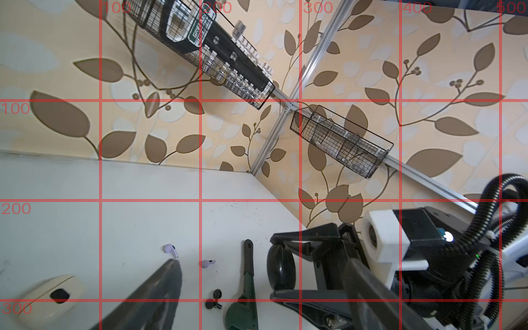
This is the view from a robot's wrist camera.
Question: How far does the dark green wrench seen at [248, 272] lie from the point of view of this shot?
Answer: approx. 423 millimetres

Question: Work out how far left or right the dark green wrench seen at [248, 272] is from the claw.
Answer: 30 millimetres to the left

